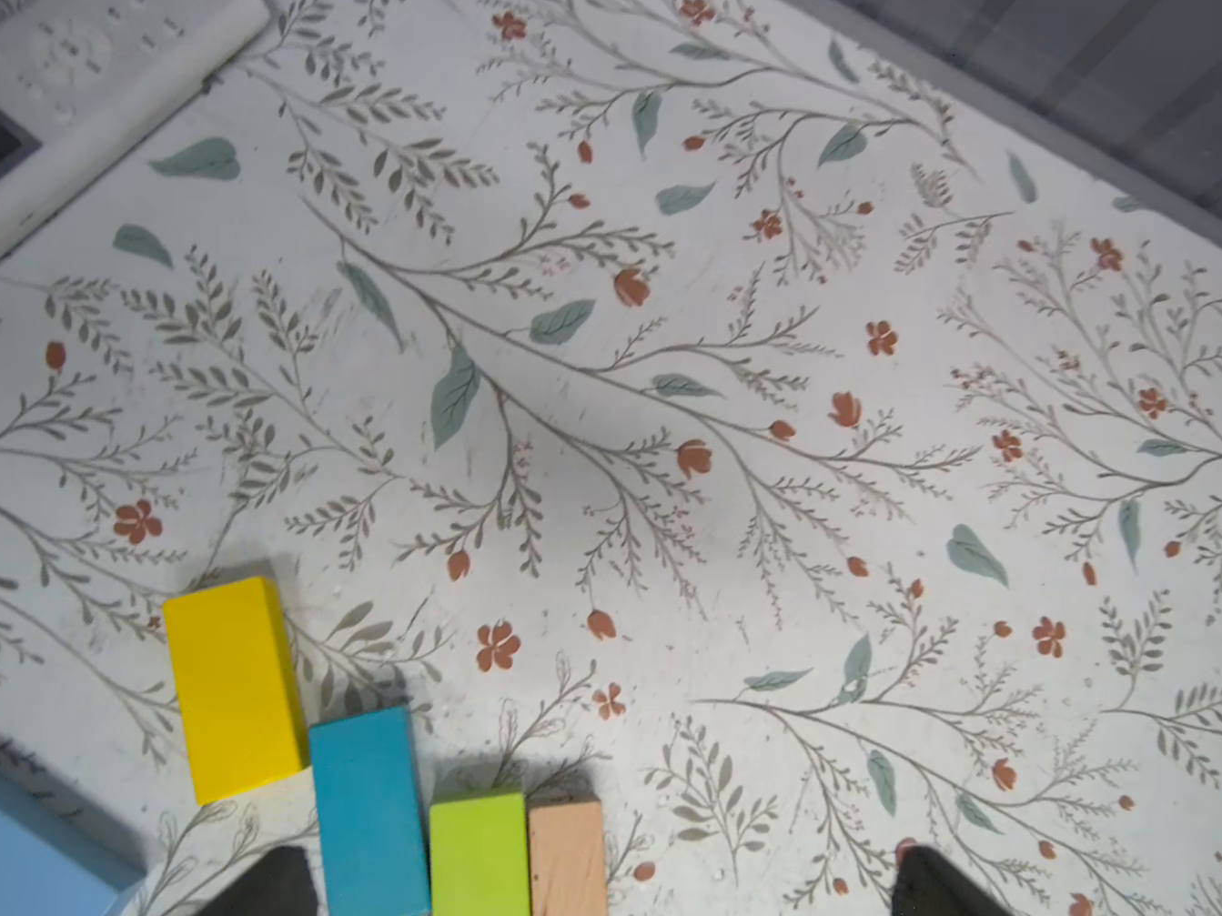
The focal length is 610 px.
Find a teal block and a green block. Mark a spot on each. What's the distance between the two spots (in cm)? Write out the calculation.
Teal block: at (370, 820), depth ≈ 19.2 cm
Green block: at (479, 905), depth ≈ 19.4 cm
Offset across the image ≈ 4.3 cm
Depth offset = 19.4 - 19.2 = 0.2 cm
Total distance = √(offset across the image² + depth offset²) = √(4.3² + 0.2²) = 4.3 cm
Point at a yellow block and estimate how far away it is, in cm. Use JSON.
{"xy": [231, 690], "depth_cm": 19.2}
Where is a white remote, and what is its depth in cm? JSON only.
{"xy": [41, 116], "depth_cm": 21.2}
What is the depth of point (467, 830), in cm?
19.7
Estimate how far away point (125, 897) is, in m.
0.182
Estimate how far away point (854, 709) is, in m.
0.242
